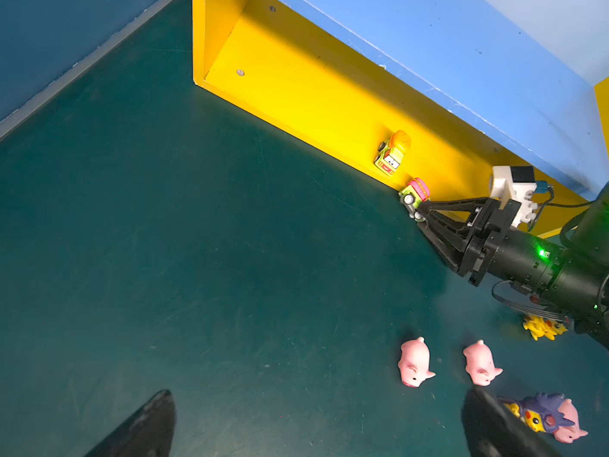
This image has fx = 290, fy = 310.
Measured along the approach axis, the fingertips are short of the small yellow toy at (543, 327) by 24.2 cm.
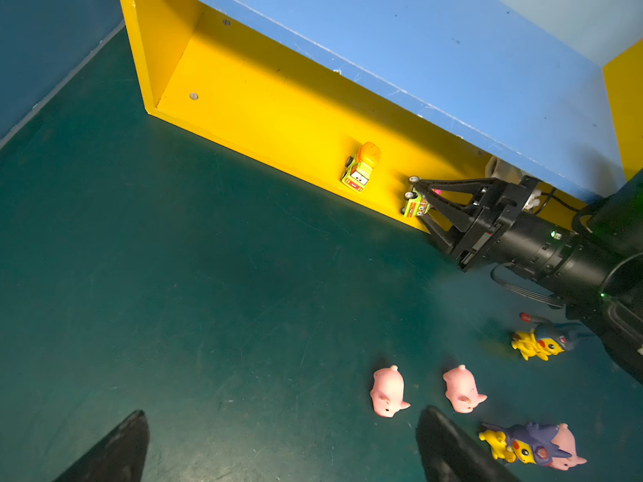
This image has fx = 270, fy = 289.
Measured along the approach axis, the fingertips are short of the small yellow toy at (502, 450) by 11.6 cm.
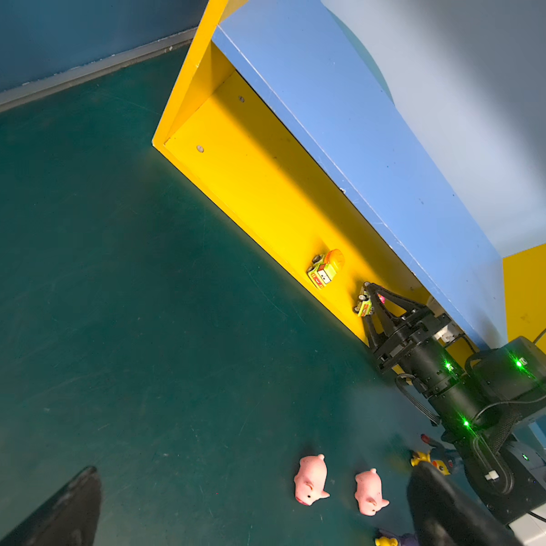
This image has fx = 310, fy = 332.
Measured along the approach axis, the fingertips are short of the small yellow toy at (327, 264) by 30.4 cm.
